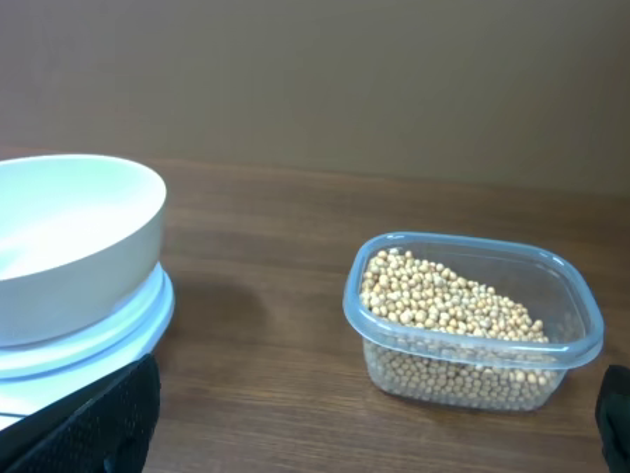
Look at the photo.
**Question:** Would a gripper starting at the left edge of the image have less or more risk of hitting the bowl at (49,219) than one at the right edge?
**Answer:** More.

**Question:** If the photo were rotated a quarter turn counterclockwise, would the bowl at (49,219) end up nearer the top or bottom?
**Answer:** Bottom.

